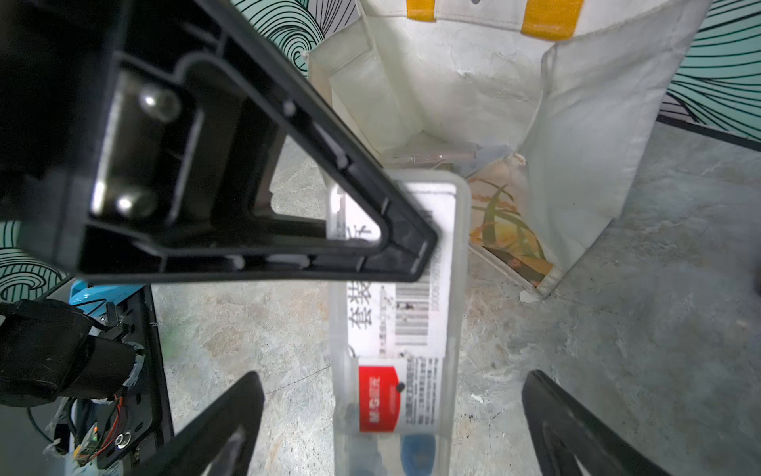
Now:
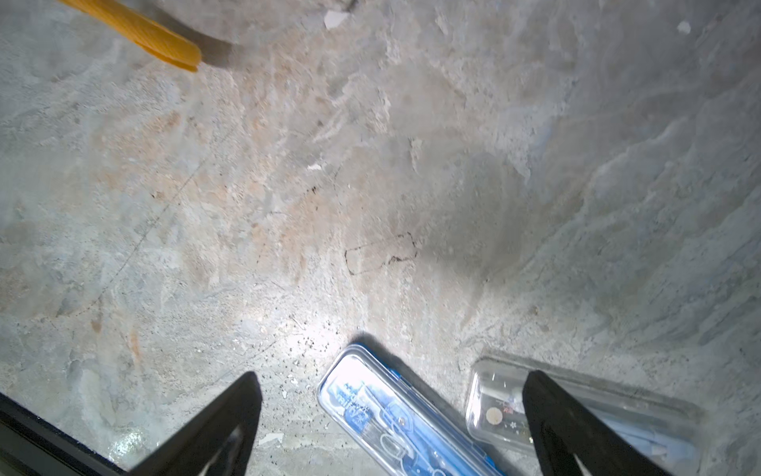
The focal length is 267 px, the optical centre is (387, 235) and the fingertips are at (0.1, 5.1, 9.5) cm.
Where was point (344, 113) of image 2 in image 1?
[516, 369]
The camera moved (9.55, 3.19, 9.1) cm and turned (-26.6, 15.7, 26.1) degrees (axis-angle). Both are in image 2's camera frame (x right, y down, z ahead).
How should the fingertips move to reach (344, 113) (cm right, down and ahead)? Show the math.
Match in image 1: (516, 369)
Lens distortion: small
With the camera's turn undone = (516, 369) rotated by (26.6, -15.7, -26.1) degrees = (442, 190)
Shift in x = 442 - 344 = 98 px
Pixels from centre = 442 - 387 = 55 px
Depth = (focal length · move right - pixels from centre · move ahead) / shift = (267 · 9.55 - 55 · 9.1) / 98 = (2549.85 - 500.5) / 98 = 2049.35 / 98 = 20.9 cm
Right of the camera ≈ -3.4 cm
Down from the camera ≈ -8.9 cm
Offset = (right, down, depth) - fingertips = (-3.4, -8.9, 20.9) - (0.1, 5.1, 9.5) = (-3.5, -14.0, 11.4) cm
Would the fingertips close on that exact spot? no
